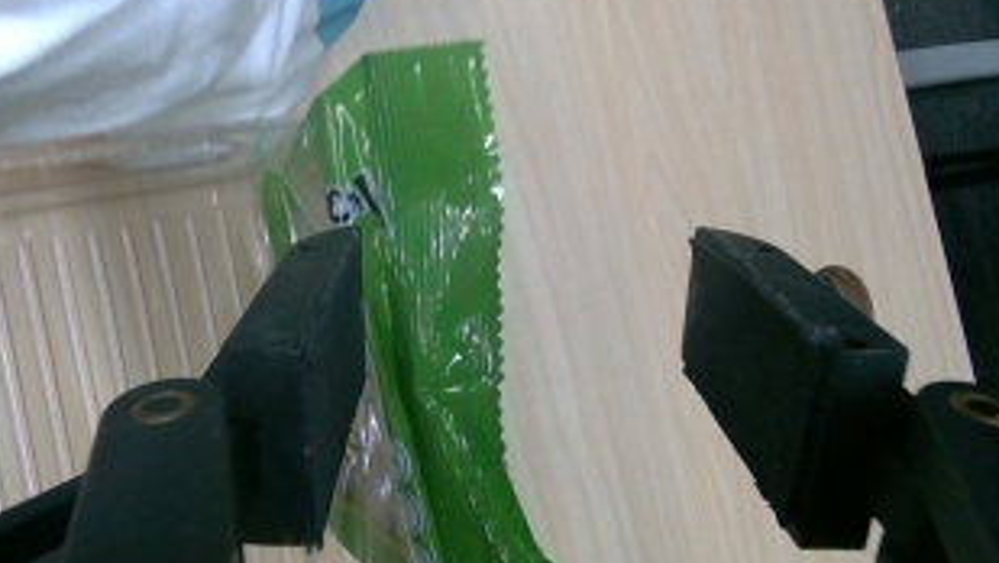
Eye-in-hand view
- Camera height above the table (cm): 26.2
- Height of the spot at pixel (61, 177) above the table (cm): 0.0
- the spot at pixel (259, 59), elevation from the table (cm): 7.7
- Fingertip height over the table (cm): 16.0
